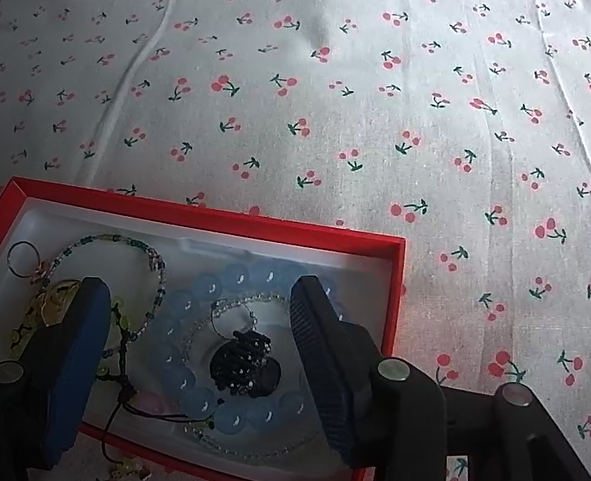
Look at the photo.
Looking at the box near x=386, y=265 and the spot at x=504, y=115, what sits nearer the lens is the box near x=386, y=265.
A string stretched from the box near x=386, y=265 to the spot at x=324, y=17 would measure 20 centimetres.
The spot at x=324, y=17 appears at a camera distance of 27 centimetres.
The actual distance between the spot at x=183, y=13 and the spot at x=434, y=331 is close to 29 centimetres.
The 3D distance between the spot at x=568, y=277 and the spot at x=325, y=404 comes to 17 centimetres.
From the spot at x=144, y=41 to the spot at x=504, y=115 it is 26 centimetres.
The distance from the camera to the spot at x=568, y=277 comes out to 19 centimetres.
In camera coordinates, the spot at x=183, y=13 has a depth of 30 centimetres.
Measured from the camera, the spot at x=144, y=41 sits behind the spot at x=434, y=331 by 10 centimetres.
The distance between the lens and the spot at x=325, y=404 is 9 centimetres.
